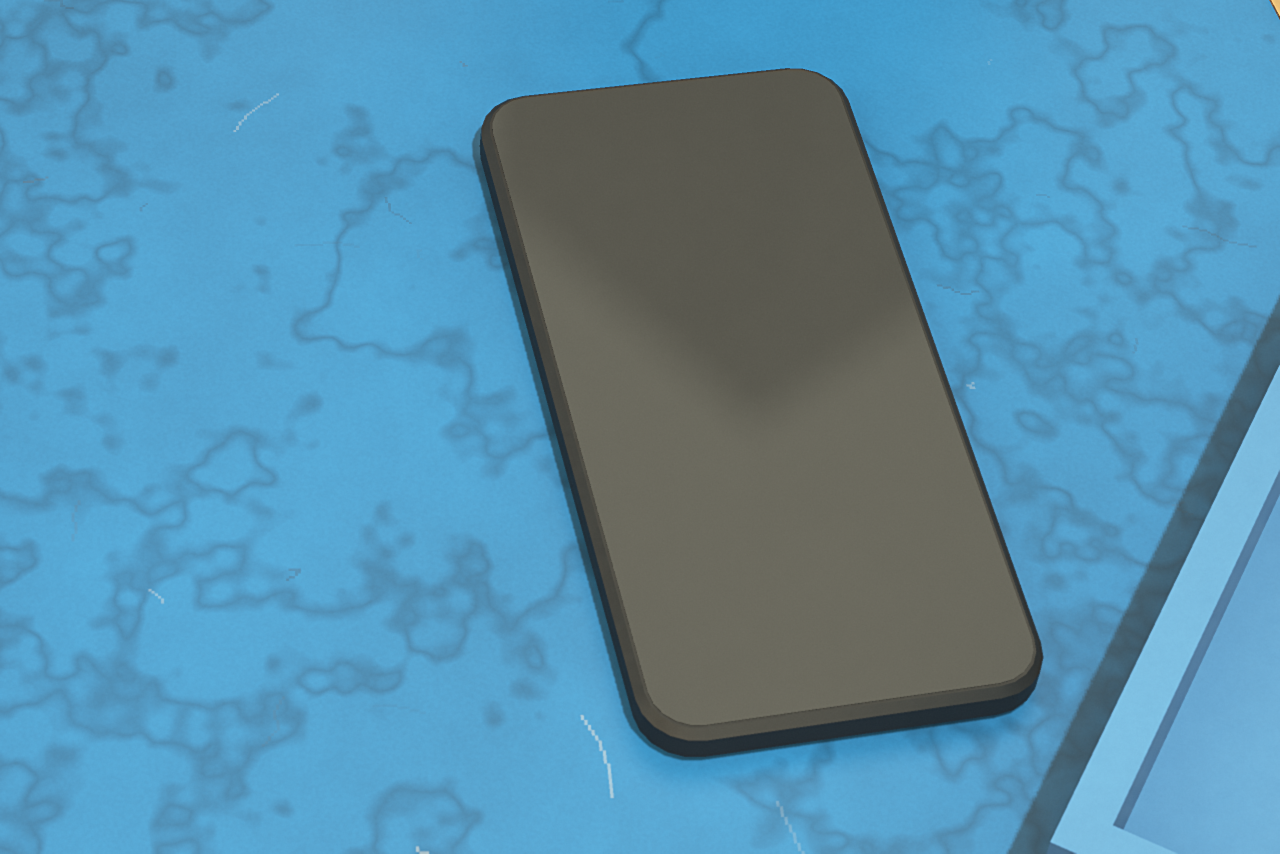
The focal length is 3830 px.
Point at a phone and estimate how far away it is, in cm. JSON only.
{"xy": [753, 415], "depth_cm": 68.3}
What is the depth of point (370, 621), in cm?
65.7
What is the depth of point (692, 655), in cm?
64.9
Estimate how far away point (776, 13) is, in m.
0.758
